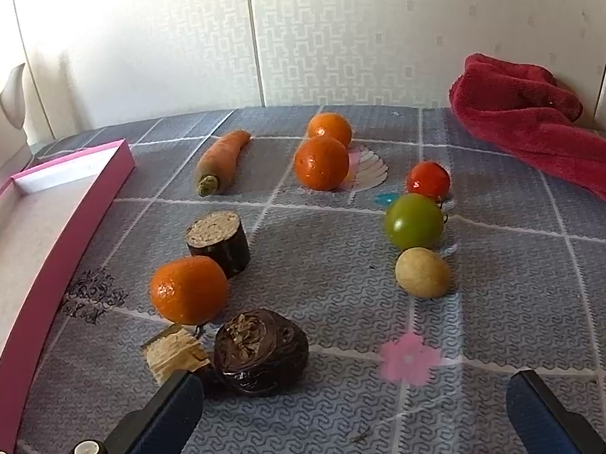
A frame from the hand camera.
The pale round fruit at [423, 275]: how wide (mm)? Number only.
30
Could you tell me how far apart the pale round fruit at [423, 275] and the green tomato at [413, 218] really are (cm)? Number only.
3.7
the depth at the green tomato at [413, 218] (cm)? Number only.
20.2
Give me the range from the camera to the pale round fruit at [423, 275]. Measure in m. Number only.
0.182
